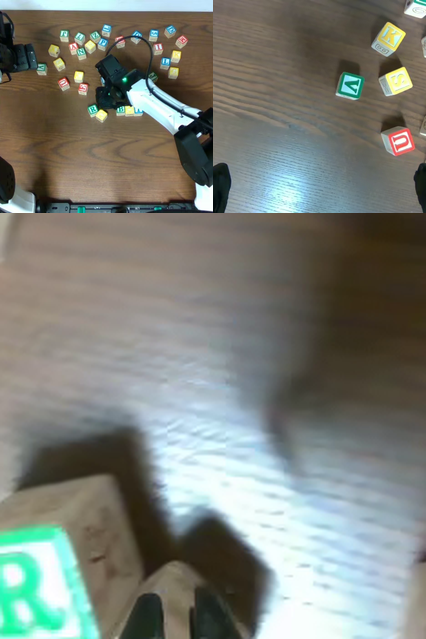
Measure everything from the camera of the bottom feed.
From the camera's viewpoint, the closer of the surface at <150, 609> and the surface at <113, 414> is the surface at <150, 609>.
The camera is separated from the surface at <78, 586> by 5 in.
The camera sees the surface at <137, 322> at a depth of 5 in.
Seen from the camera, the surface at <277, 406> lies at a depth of 5 in.
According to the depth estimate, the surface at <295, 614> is 6 in from the camera.
